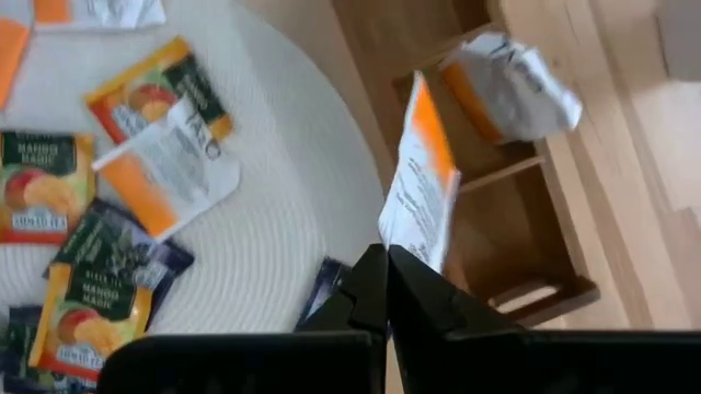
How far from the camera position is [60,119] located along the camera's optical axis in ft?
0.767

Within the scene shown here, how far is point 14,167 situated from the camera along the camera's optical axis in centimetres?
23.3

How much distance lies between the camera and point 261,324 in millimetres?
251

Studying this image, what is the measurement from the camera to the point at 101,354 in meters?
0.239

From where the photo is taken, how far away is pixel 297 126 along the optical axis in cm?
24.0

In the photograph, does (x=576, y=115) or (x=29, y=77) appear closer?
(x=576, y=115)

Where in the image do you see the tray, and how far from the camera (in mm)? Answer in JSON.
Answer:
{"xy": [498, 223], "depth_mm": 244}

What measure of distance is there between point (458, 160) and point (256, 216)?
0.142m

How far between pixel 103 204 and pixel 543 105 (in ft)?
0.902

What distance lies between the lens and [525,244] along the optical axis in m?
0.244

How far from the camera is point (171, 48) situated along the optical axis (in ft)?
0.759

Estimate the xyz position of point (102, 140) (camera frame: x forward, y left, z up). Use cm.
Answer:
(23.6, 16.9, 3.9)

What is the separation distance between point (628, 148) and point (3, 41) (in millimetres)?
425

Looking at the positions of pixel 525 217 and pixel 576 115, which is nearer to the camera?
pixel 576 115

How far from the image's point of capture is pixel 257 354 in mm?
35

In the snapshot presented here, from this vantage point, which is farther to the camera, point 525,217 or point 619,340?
point 525,217

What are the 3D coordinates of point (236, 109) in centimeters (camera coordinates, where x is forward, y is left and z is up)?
(23.8, 7.9, 5.9)

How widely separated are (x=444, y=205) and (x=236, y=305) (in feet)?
0.590
